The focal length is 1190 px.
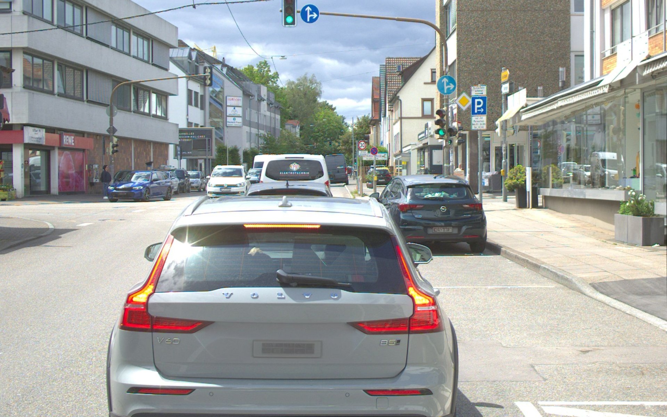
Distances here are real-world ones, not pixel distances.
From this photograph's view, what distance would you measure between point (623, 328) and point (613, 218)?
14329mm

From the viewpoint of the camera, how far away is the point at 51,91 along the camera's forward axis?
60.6 m

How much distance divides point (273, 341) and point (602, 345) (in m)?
6.44

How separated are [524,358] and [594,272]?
6.76 m

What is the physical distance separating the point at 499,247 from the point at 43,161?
41.5 meters

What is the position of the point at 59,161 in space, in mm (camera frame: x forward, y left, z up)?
(63030, 14409, 2263)

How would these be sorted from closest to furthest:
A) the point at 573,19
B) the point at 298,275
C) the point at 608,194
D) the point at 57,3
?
the point at 298,275, the point at 608,194, the point at 573,19, the point at 57,3

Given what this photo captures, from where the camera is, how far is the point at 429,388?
18.6ft

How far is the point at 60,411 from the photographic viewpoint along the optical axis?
8.11 metres

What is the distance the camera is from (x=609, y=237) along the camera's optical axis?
956 inches

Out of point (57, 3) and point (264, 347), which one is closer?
point (264, 347)

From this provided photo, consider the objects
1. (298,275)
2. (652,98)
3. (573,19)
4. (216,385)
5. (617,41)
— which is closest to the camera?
(216,385)

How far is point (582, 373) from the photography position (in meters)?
9.84

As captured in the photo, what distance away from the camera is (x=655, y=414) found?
8.21m

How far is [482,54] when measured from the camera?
2087 inches

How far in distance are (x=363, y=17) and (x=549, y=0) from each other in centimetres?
1932

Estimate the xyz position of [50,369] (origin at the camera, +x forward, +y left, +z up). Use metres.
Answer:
(9.93, 2.34, -1.37)

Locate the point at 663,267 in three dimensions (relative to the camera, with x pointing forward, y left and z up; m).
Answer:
(17.39, -4.85, -0.92)

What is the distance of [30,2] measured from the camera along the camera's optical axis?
189 ft

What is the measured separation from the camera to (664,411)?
27.1ft

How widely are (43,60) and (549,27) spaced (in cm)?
2503

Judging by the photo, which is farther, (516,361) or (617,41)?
(617,41)

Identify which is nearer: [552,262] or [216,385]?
[216,385]
